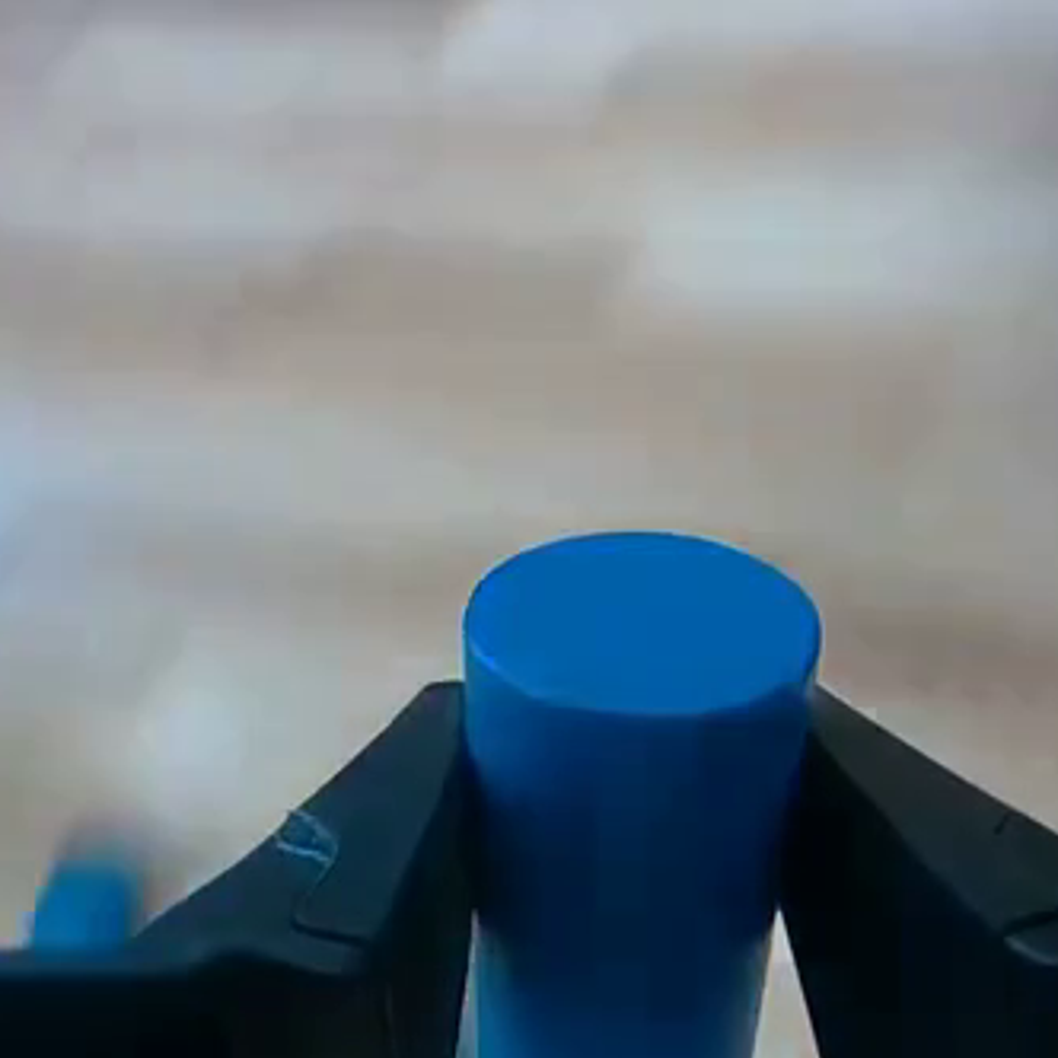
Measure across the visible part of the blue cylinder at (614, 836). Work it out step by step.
Physical size ≈ 2.6 cm
Edges: (482, 836), (782, 836)
Apparent size = 782 − 482 = 300 px
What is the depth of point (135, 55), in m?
0.392
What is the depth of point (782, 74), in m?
0.310
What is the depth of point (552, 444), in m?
0.321
